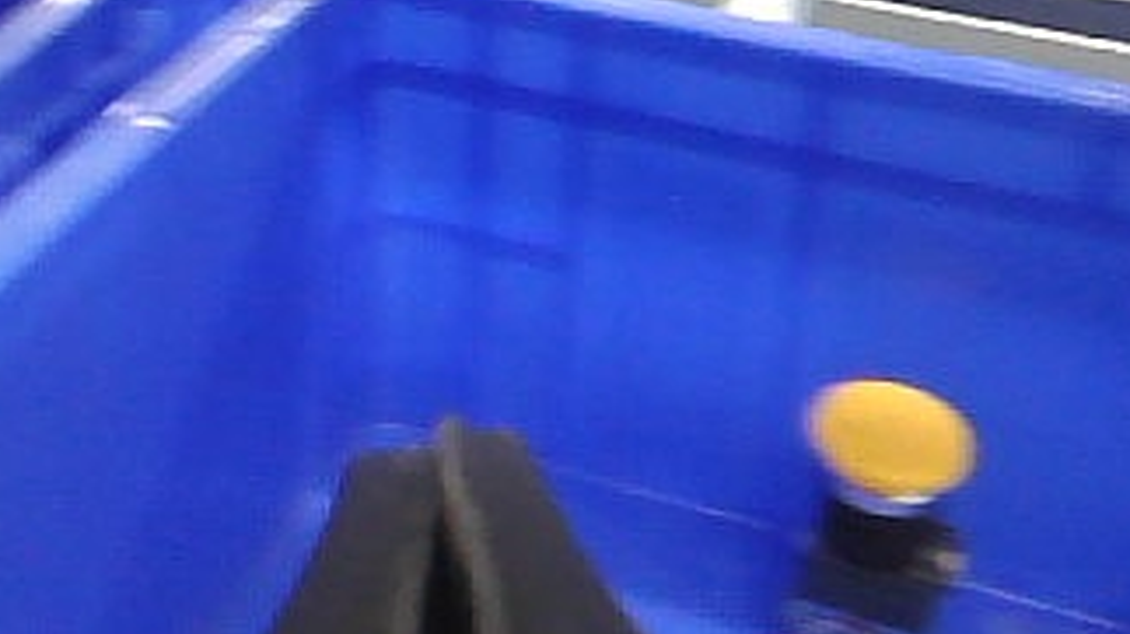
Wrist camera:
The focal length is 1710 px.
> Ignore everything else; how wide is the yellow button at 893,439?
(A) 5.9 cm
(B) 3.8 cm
(B)
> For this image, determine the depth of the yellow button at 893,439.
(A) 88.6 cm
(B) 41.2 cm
(B)
